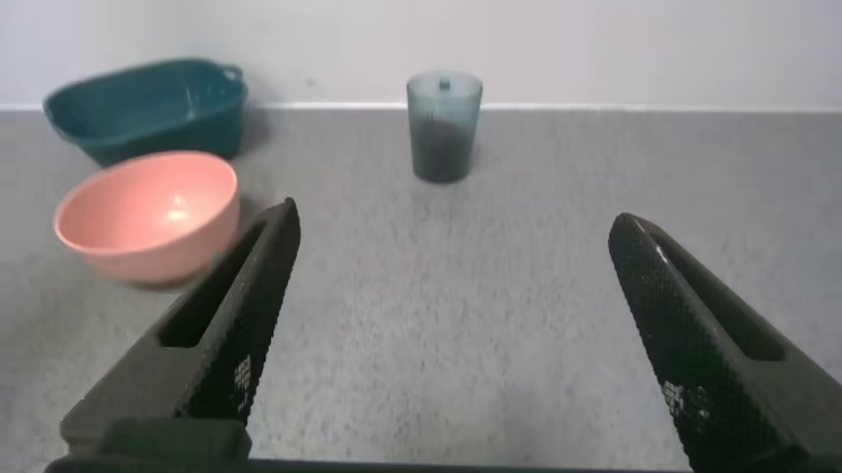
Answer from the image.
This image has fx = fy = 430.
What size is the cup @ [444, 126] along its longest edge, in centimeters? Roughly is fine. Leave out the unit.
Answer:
13
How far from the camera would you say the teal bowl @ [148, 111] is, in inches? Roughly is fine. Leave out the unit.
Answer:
23
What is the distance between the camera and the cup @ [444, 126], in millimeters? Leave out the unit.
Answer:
464
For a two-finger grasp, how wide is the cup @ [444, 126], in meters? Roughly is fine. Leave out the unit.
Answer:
0.08
